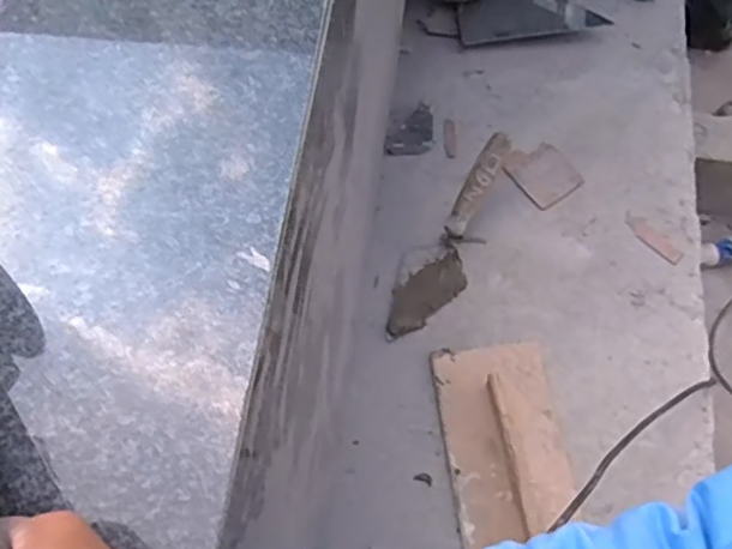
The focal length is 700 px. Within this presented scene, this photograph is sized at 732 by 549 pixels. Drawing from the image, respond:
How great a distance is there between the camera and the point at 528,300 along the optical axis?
845 millimetres

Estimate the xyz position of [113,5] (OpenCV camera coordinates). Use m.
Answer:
(-0.167, -0.178, 0.461)

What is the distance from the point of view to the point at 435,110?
3.129 ft

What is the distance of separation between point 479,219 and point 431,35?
0.312m

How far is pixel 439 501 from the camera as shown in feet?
2.482

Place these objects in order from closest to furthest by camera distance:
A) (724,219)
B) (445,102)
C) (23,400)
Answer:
1. (23,400)
2. (445,102)
3. (724,219)

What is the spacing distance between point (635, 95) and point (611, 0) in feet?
0.542

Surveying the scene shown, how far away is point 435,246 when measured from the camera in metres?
0.874

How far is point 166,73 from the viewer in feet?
1.423

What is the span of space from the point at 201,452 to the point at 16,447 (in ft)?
0.307

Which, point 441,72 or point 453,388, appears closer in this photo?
point 453,388

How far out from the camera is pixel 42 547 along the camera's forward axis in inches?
10.86

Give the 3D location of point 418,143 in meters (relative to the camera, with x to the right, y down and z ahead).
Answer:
(0.069, -0.175, 0.930)

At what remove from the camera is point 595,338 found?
0.822 meters

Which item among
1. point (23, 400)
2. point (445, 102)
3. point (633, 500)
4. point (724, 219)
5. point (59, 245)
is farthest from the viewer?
point (724, 219)

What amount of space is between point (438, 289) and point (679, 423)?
30.8cm

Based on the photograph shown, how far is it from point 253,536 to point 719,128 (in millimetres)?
1348

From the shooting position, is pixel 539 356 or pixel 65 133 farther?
pixel 539 356

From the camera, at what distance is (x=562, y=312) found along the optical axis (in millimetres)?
837

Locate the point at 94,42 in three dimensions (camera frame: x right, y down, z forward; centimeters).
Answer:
(-17.4, -14.9, 44.8)

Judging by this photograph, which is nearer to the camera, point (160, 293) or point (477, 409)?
point (160, 293)

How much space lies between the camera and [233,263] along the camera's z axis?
1.236 ft

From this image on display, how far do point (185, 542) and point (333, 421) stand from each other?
38.2 cm
